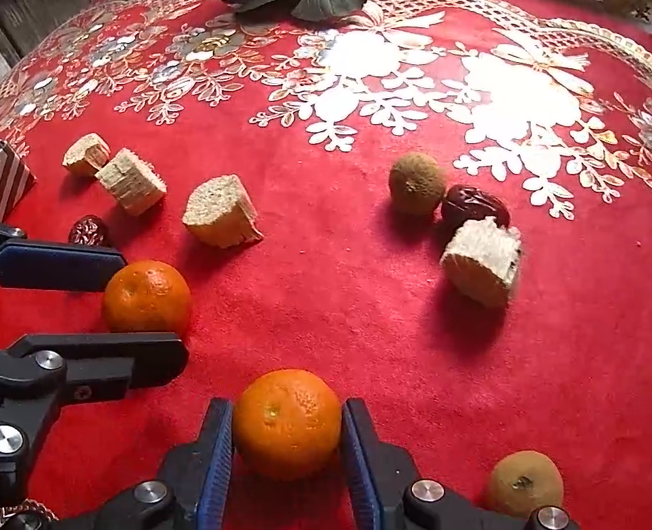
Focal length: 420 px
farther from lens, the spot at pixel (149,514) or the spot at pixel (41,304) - the spot at pixel (41,304)
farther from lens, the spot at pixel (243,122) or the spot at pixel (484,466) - the spot at pixel (243,122)
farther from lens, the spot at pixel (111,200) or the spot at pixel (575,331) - the spot at pixel (111,200)
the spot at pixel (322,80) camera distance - 0.226 m
